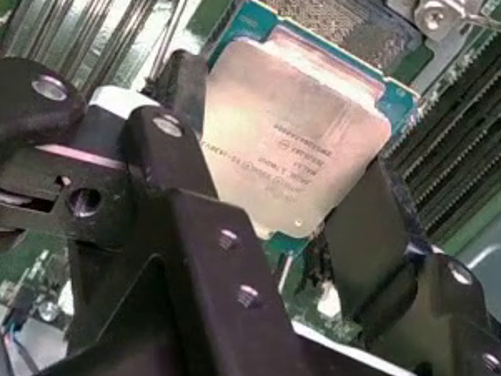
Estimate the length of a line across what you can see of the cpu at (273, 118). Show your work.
Actual span: about 4.2 cm
Endpoints: (207, 76), (361, 175)
Span in the image = sqrt((361 - 207)^2 + (175 - 76)^2) = 183 px
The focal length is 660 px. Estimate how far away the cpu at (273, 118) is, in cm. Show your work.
Distance from the camera = focal length * actual span / span in the image = 660 * 4.2 / 183 = 15.1 cm
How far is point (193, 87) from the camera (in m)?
0.133
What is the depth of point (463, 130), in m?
0.205
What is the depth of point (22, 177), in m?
0.099
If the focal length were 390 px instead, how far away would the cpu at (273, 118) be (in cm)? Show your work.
Distance from the camera = focal length * actual span / span in the image = 390 * 4.2 / 183 = 9.0 cm
